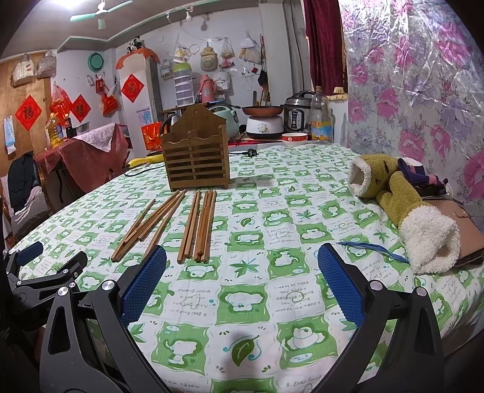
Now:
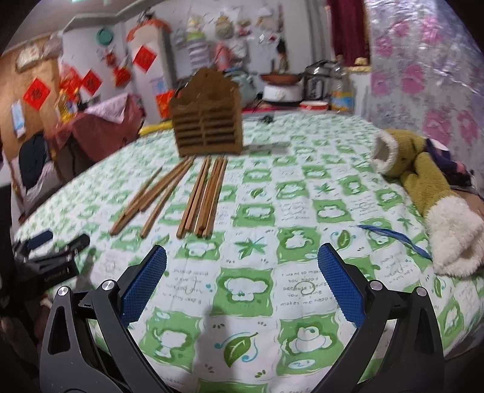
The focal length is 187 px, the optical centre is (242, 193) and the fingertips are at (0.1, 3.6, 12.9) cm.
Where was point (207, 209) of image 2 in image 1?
[203, 237]
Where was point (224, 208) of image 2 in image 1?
[218, 236]
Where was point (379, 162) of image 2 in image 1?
[356, 186]
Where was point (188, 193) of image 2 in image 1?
[183, 223]
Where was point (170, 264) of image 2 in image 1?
[174, 284]
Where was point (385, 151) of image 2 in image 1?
[361, 175]
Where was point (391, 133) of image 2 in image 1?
[365, 159]
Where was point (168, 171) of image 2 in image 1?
[161, 203]
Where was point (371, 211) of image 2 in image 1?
[349, 230]
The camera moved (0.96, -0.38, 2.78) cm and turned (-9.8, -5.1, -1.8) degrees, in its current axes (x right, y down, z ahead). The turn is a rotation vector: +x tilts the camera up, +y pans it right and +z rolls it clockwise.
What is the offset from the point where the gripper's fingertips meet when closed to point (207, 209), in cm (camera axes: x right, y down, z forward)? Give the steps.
Match in image 1: (203, 237)
Lens distortion: too large to triangulate
Depth by eye ≈ 20.6 cm
Right of the camera = (x − centre x) × depth ÷ focal length = (207 − 242) × 20.6 ÷ 187 = -3.9 cm
Down from the camera = (y − centre y) × depth ÷ focal length = (209 − 193) × 20.6 ÷ 187 = 1.8 cm
Offset = (right, down, depth) − fingertips = (-3.9, 1.8, 20.6) − (0.1, 3.6, 12.9) = (-4.0, -1.8, 7.7) cm
Is that point where the fingertips would close? no
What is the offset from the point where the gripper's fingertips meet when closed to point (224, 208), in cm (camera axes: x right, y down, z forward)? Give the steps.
Match in image 1: (218, 236)
Lens distortion: small
Corrected for the turn = (218, 236) rotated by (9.8, 5.1, 1.8) degrees = (234, 203)
Parallax in x = 234 − 224 = 10 px
Pixels from centre = 234 − 242 = -8 px
Depth = (focal length × move right − pixels from centre × move ahead) ÷ parallax = (187 × 0.96 − (-8) × 2.78) ÷ 10 = (179.52 − (-22.24)) ÷ 10 = 201.76 ÷ 10 = 20.2 cm
Right of the camera = (x − centre x) × depth ÷ focal length = (224 − 242) × 20.2 ÷ 187 = -1.9 cm
Down from the camera = (y − centre y) × depth ÷ focal length = (208 − 193) × 20.2 ÷ 187 = 1.6 cm
Offset = (right, down, depth) − fingertips = (-1.9, 1.6, 20.2) − (0.1, 3.6, 12.9) = (-2.0, -2.0, 7.3) cm
Is that point where the fingertips would close? no
